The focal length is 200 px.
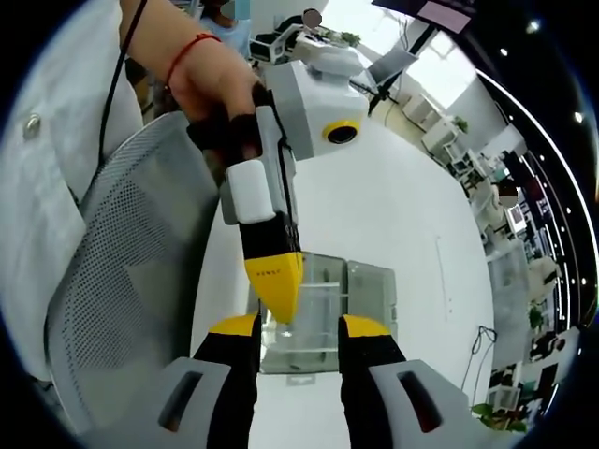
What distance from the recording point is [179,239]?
232 mm

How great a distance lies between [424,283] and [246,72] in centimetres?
50.4

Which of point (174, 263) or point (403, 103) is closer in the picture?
point (174, 263)

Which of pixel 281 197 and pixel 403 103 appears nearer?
pixel 281 197

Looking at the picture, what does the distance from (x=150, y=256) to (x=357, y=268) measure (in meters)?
0.292

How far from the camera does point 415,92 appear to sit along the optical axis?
3342 millimetres

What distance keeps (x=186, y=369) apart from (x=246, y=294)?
0.204 meters

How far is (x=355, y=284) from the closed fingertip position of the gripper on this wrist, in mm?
182

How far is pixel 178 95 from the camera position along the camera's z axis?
10.4 centimetres

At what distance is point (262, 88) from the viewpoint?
11.1 centimetres

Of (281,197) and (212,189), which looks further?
(212,189)

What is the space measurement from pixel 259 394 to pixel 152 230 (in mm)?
248

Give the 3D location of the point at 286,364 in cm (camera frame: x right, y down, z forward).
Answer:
(-1.7, 17.7, 21.5)

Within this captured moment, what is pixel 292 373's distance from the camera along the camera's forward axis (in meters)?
0.185

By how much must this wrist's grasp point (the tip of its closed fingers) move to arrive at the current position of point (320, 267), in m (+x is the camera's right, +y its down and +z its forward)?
(0.026, -0.006, 0.159)

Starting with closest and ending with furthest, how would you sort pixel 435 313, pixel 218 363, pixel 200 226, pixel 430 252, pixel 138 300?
pixel 218 363
pixel 138 300
pixel 200 226
pixel 435 313
pixel 430 252

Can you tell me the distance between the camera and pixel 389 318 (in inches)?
11.37

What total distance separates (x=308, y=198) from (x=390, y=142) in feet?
1.672

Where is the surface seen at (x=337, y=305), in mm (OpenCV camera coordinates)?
(53, 108, 263)

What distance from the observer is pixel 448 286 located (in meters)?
0.435

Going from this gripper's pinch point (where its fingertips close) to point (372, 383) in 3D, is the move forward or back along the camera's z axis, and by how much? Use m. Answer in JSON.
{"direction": "back", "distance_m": 0.079}

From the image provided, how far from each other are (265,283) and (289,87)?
116 millimetres

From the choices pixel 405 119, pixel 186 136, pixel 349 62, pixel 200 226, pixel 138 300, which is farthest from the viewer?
pixel 405 119

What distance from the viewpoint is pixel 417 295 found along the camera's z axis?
14.55 inches

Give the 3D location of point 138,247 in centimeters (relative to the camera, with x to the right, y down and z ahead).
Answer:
(-17.8, 2.0, 16.3)

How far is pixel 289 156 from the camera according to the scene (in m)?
0.158

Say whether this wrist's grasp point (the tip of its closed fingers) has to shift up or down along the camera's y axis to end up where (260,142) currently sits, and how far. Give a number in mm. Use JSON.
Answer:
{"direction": "up", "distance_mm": 107}
